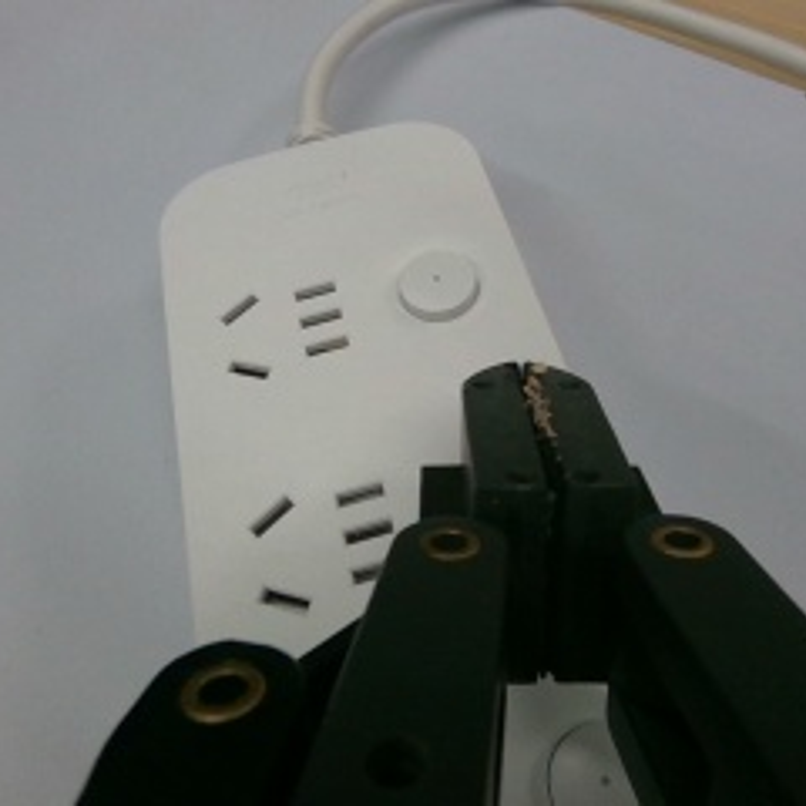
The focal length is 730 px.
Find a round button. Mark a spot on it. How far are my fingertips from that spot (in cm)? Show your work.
Where the fingertips would meet: at (519, 445), depth ≈ 11.2 cm
Round button: at (441, 280), depth ≈ 13.1 cm
Ahead = object depth - fingertip depth = 13.1 - 11.2 = 1.9 cm
Right of the fingertips ≈ -1.3 cm
Down from the fingertips ≈ -2.8 cm
Straight-line distance = sqrt(ahead^2 + right^2 + down^2) = sqrt(1.9^2 + (-1.3)^2 + (-2.8)^2) = 3.6 cm
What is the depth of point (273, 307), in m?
0.13
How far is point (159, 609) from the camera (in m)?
0.14
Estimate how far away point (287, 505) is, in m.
0.12
